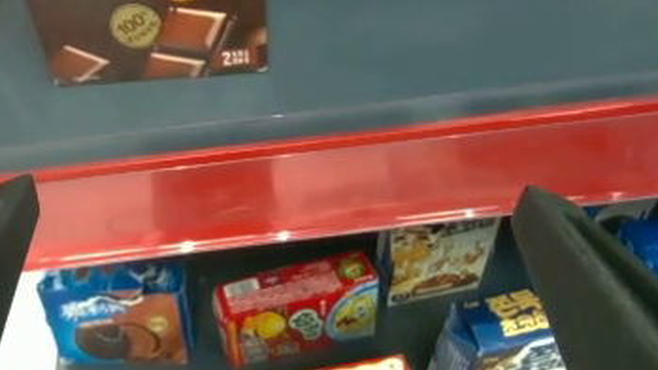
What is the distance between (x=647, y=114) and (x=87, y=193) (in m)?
0.216

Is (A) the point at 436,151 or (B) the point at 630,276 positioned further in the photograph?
(A) the point at 436,151

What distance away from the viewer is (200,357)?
1.884 ft

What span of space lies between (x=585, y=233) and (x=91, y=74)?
0.636 ft

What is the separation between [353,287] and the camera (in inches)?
22.17

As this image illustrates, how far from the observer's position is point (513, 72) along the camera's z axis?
10.60 inches

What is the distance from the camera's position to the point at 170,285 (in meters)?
0.515

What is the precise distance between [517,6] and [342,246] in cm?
33.8

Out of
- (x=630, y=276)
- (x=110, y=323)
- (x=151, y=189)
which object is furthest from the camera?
(x=110, y=323)

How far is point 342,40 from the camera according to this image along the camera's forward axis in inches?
10.92

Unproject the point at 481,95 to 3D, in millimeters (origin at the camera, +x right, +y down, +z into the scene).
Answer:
(58, -35, 259)

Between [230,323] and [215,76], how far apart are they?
33.3cm

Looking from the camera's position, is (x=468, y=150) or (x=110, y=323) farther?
(x=110, y=323)

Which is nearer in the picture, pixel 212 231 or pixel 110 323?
pixel 212 231

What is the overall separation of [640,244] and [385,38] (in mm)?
402

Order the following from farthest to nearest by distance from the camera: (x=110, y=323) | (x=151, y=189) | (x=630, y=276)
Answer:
1. (x=110, y=323)
2. (x=151, y=189)
3. (x=630, y=276)

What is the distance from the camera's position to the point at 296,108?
0.243 metres

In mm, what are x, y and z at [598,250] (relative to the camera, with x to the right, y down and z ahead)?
(45, 11, 112)

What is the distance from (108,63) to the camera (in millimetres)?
237

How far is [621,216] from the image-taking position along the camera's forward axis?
0.618 meters

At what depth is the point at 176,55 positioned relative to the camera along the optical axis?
24.1 centimetres

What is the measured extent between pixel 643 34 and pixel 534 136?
0.083 metres

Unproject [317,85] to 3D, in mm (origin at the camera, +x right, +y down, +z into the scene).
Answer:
(-6, -39, 255)
